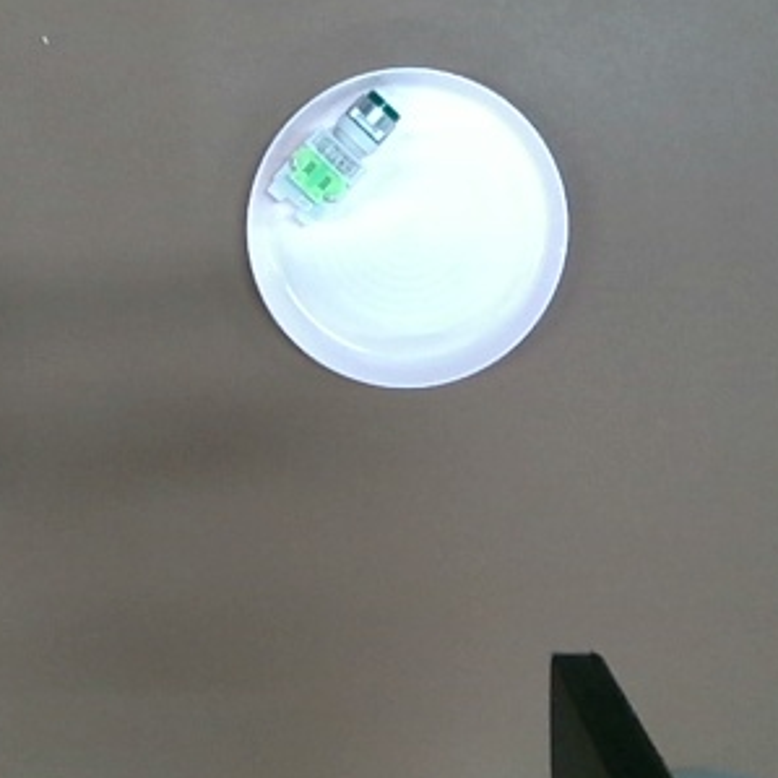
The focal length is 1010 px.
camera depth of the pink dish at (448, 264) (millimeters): 596
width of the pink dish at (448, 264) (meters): 0.188
